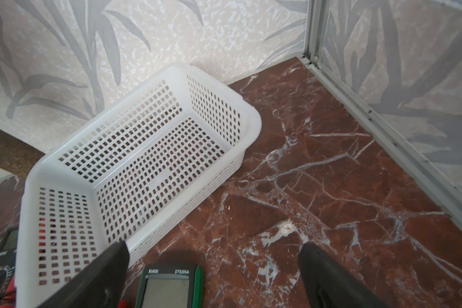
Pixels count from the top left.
Prompt: If something struck the white basket near (123, 180) on its right as seen in the photo, would the white basket near (123, 180) move toward the middle or the edge of the frame?
Response: the edge

Prompt: Sliding the camera sideways to get the white basket near (123, 180) out of the shot quickest, which way should it move, left or right?
Response: right

